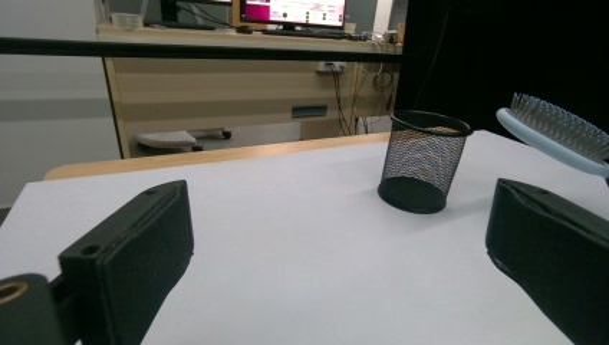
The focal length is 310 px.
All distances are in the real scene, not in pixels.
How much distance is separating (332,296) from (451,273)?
0.363 ft

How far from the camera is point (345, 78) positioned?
1.682 m

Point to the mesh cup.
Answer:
(422, 158)

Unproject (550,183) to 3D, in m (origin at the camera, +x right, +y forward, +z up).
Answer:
(0.369, 0.464, -0.016)

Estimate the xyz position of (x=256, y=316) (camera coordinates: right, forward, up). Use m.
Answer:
(-0.034, 0.214, -0.100)

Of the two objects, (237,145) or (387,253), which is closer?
(387,253)

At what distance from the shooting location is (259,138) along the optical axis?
2314 millimetres

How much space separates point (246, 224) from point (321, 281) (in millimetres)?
101

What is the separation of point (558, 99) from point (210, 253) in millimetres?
1430

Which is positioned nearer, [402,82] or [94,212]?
[94,212]

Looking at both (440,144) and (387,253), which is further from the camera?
(440,144)

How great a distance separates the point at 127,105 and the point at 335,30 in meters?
1.233

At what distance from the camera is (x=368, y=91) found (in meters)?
1.784

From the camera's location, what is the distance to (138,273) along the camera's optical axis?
6.5cm

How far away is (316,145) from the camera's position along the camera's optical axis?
589mm

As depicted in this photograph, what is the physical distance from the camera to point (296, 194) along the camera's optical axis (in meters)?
0.373

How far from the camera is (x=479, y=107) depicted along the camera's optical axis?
1.492m

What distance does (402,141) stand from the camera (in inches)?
13.28
